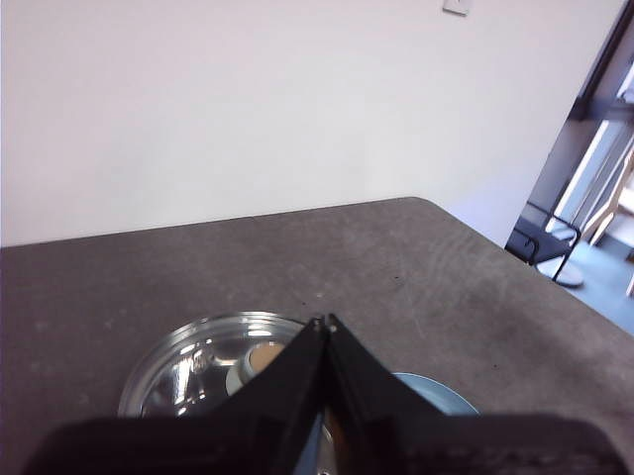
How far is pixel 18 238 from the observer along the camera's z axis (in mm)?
725

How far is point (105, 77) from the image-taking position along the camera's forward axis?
26.37 inches

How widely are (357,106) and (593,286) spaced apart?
99.70 inches

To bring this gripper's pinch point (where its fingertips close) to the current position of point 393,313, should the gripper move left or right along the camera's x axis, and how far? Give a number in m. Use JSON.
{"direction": "right", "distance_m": 0.123}

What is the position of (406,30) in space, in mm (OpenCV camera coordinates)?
(171, -433, 938)

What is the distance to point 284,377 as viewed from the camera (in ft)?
0.299

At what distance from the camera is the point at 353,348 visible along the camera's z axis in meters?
0.106

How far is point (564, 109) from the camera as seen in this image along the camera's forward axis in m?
1.497

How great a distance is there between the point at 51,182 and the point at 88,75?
0.180 meters

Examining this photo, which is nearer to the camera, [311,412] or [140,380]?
[311,412]

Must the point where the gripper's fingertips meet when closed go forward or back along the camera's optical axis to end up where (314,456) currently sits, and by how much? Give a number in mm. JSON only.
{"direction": "back", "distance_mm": 18}

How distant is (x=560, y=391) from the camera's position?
717 mm

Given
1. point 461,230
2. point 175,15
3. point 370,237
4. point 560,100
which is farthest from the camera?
point 560,100

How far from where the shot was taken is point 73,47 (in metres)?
0.625

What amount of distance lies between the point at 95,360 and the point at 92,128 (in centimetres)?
35.7

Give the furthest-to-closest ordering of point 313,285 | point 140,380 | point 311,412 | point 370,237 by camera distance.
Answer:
point 370,237
point 313,285
point 140,380
point 311,412

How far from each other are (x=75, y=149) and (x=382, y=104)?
630 millimetres

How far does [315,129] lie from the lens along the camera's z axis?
0.953m

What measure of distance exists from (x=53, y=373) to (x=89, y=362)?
4.0 centimetres

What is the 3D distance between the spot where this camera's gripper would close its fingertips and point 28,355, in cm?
56.9

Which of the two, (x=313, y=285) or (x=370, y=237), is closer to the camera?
(x=313, y=285)

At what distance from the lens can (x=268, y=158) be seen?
92.6cm

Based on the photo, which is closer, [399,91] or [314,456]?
[314,456]

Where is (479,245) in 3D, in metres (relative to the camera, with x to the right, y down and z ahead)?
(0.379, 0.019, 1.097)

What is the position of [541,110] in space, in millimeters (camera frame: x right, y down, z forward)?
(684, -404, 1427)

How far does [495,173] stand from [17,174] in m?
1.323

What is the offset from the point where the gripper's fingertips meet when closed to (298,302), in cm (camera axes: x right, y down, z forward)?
(-4.3, 8.2, 62.9)
